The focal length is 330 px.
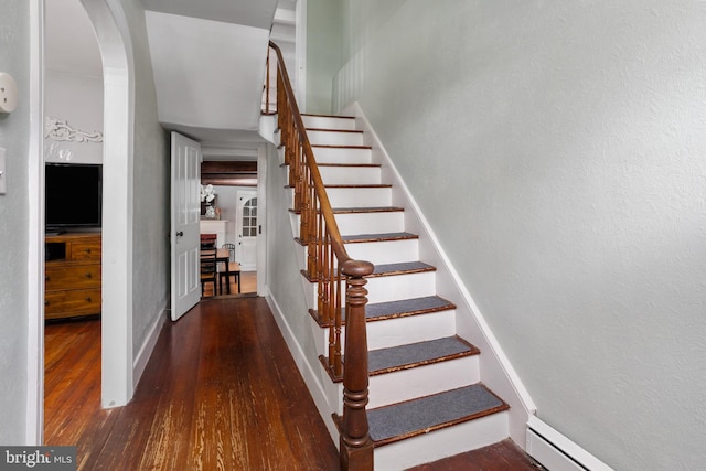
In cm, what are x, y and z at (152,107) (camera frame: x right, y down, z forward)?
(-179, -114, 298)

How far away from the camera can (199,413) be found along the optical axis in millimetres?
2010

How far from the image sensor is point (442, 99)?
2.34 m

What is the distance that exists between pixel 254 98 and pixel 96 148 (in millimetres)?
2111

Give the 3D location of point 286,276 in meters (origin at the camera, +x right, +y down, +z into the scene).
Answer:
(-0.64, 0.39, 3.20)

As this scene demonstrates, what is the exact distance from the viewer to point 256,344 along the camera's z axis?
10.1 ft

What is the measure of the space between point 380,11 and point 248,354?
3514 mm

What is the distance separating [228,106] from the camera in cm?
343

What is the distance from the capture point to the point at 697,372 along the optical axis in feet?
3.55

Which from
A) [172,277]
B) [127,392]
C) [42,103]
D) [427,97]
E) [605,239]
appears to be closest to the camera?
[42,103]

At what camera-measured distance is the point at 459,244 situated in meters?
2.18

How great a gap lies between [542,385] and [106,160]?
271cm

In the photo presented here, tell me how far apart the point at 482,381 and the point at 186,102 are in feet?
11.4

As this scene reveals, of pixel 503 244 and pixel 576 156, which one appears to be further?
pixel 503 244

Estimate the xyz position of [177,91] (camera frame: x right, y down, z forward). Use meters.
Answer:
(-1.65, -1.36, 3.13)

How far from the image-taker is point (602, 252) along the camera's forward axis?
52.9 inches

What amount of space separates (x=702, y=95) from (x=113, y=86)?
277 centimetres

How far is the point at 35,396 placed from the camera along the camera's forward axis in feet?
3.36

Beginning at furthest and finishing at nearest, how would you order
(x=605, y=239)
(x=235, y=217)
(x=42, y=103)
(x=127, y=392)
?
(x=235, y=217) > (x=127, y=392) > (x=605, y=239) > (x=42, y=103)

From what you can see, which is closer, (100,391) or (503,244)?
(503,244)

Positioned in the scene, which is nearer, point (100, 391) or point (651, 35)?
point (651, 35)

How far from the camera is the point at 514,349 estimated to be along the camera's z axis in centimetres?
178

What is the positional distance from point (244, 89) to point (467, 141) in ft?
7.48
